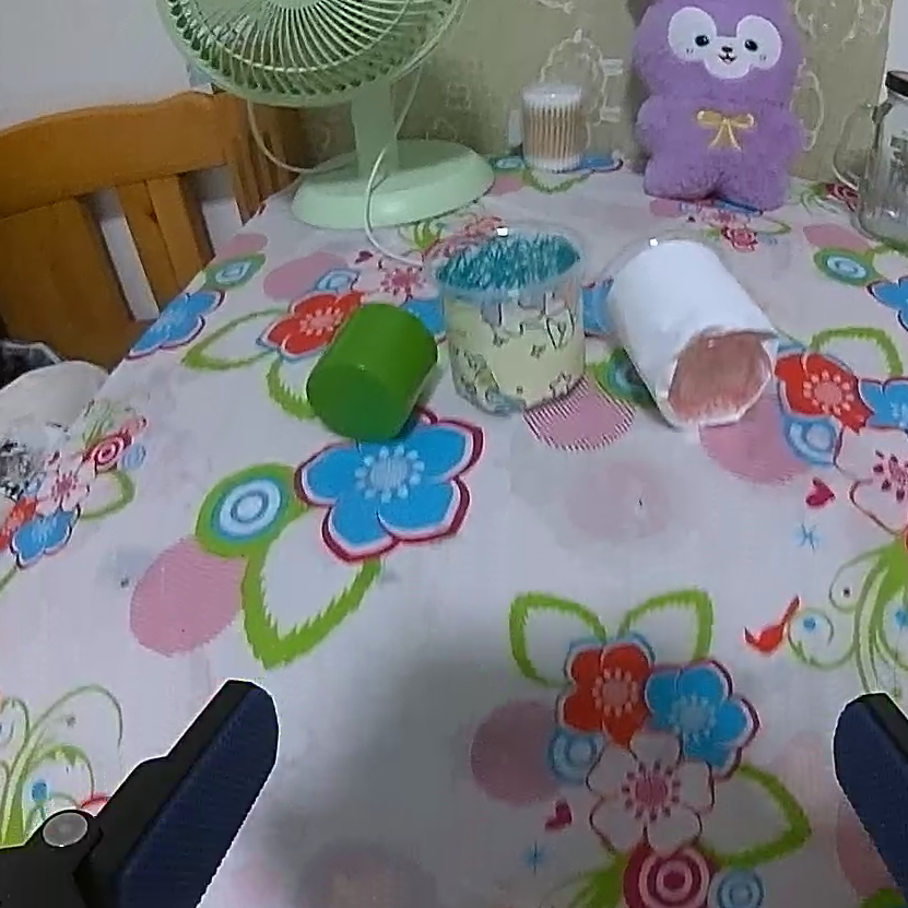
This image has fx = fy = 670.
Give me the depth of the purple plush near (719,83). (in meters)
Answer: around 0.439 m
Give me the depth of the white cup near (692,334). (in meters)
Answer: around 0.275 m
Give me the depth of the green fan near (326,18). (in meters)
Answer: around 0.327 m
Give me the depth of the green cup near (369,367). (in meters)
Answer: around 0.283 m
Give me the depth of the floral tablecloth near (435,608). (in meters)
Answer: around 0.251 m
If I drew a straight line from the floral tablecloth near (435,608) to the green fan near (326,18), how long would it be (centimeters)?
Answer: around 36.6 cm
